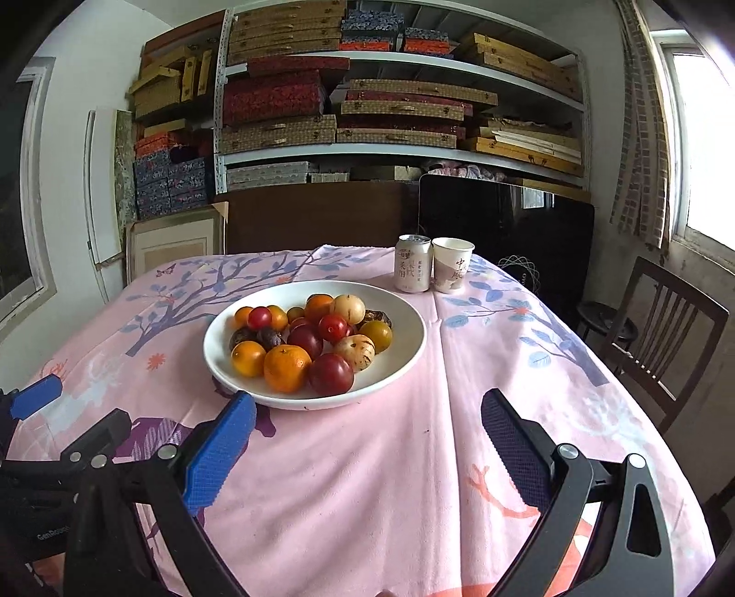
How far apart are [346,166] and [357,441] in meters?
1.300

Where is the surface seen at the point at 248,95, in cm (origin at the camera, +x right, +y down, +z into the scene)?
(-50.0, -89.9, 82.7)

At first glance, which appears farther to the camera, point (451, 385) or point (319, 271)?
point (319, 271)

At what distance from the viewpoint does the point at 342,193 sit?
1131 millimetres

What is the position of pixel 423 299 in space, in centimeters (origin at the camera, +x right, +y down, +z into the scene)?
(8.6, -2.2, 45.1)

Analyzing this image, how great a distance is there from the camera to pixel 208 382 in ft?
0.866

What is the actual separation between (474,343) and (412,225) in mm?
951

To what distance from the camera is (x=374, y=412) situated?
24.8 centimetres

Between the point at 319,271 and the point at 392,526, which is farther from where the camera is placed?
the point at 319,271

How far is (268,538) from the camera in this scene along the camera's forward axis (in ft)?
0.443

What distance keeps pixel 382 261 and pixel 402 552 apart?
53.1cm

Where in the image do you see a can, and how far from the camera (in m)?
(414,270), 0.451 m

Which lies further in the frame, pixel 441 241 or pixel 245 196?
pixel 245 196

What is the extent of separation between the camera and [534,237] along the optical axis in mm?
1112

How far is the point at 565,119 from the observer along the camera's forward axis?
104.6cm

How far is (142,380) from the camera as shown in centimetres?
25.3

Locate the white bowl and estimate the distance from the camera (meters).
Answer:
(409, 354), 0.283 meters

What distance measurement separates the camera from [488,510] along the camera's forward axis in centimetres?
15.2

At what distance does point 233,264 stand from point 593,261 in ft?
5.446
